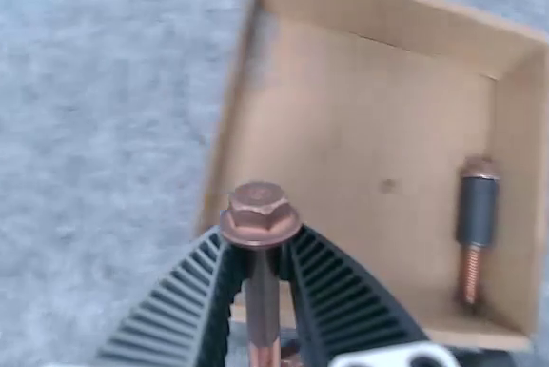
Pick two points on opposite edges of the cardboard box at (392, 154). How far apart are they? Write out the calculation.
Actual span ~ 15.3 cm
Endpoints: (226, 105), (547, 201)
Apparent span = sqrt((547 - 226)**2 + (201 - 105)**2) = 335 px
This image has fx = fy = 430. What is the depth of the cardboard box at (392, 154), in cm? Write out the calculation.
Distance from the camera = focal length * actual span / apparent span = 430 * 15.3 / 335 = 19.6 cm
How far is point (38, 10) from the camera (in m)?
0.190
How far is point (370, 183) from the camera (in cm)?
21.0
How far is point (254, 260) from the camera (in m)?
0.109
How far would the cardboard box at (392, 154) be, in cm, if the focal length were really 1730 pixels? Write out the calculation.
Distance from the camera = focal length * actual span / apparent span = 1730 * 15.3 / 335 = 79.0 cm
